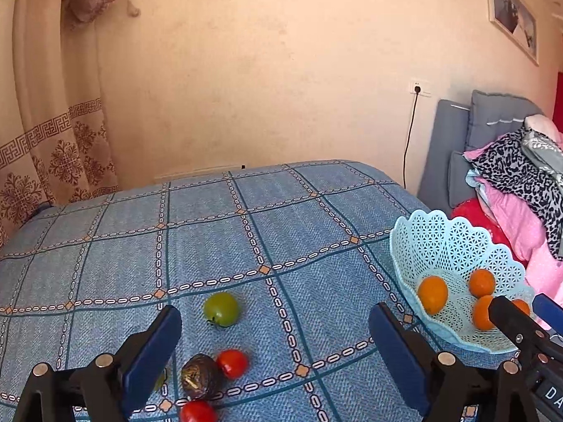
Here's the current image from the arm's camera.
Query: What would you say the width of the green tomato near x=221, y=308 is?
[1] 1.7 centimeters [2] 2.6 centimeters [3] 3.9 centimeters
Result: [3] 3.9 centimeters
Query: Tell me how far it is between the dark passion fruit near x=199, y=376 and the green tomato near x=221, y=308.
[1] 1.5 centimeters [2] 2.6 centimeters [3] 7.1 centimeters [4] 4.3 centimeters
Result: [3] 7.1 centimeters
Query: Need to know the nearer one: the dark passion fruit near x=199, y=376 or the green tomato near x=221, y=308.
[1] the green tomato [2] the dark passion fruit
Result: [2] the dark passion fruit
